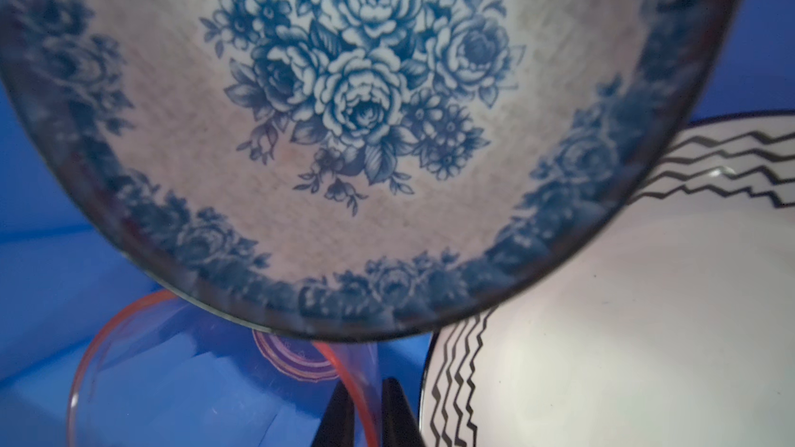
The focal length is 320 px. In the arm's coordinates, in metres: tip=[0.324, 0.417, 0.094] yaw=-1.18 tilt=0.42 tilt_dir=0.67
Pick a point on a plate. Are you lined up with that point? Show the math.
Plate: pixel (346, 129)
Spot straight below the gripper: (364, 399)
Error right in the image ≈ -0.006 m
Error up in the image ≈ 0.075 m
Image right, in the arm's axes = (cos(yaw), sin(yaw)) = (cos(-1.18), sin(-1.18)) = (0.381, -0.925)
Image up, in the arm's axes = (-sin(yaw), cos(yaw)) = (0.925, 0.381)
Move = error right · image right + error up · image up = -0.006 · (0.381, -0.925) + 0.075 · (0.925, 0.381) = (0.067, 0.034) m
Goal = tip + move = (0.324, 0.417) + (0.067, 0.034) = (0.391, 0.451) m
Distance to move = √(0.067² + 0.034²) = 0.075 m
Lined up (within 0.02 m)? 0.075 ≥ 0.02, so no
